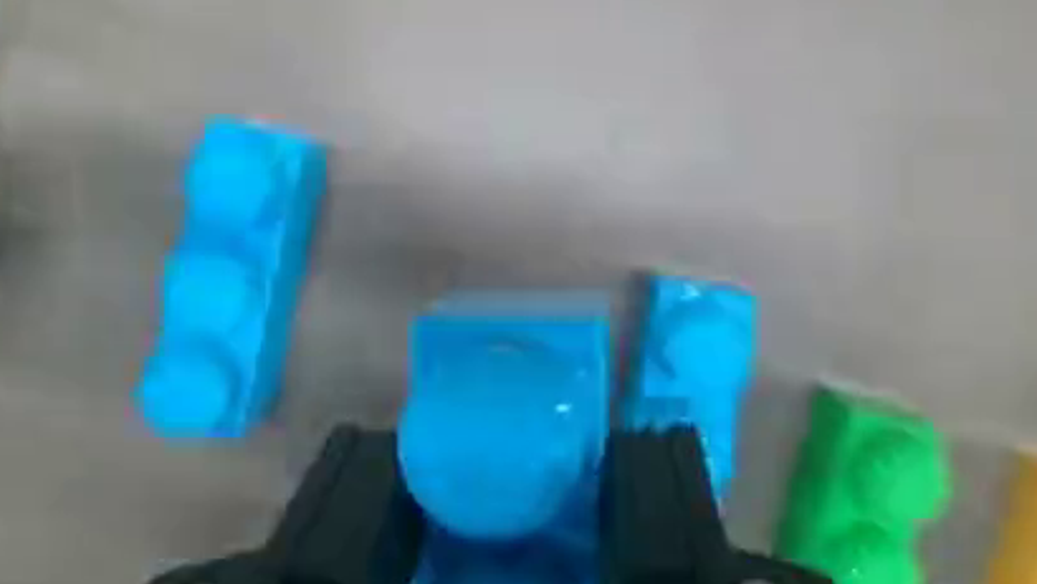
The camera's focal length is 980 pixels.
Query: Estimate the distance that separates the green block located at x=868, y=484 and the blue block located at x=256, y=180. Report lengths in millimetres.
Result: approx. 205 mm
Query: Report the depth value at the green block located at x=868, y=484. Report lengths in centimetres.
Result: approx. 29.8 cm
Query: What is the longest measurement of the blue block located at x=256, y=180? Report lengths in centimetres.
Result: approx. 9.2 cm
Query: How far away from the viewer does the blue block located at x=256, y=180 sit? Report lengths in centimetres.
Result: approx. 28.3 cm
